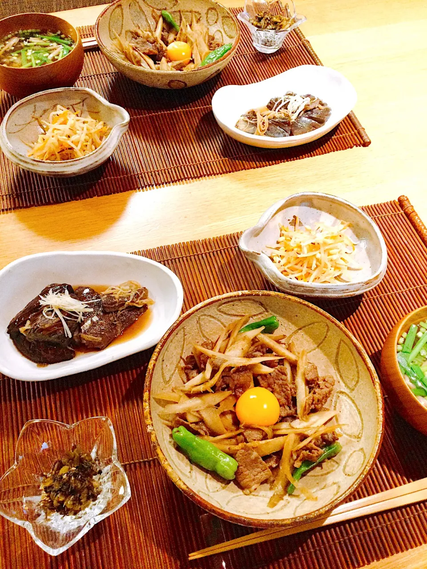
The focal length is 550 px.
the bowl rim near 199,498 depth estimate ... 0.431 metres
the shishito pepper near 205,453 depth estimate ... 0.470 metres
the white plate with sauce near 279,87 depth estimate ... 0.790 metres
